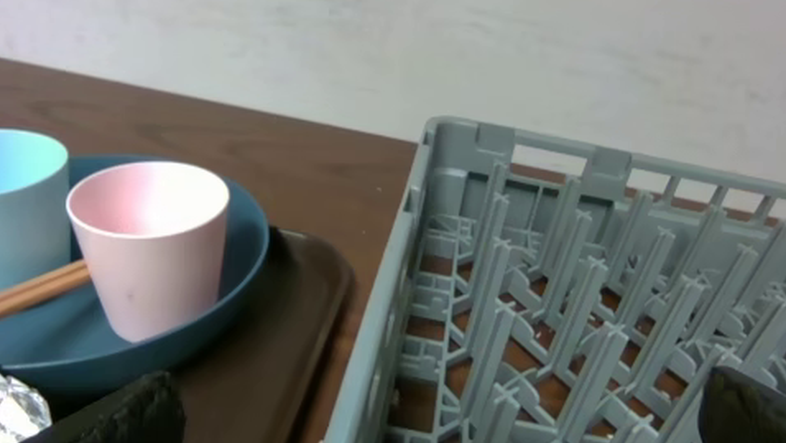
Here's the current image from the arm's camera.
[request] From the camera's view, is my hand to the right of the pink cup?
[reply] yes
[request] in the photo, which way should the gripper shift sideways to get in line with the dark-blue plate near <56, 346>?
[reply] left
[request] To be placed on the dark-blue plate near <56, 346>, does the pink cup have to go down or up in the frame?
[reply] down
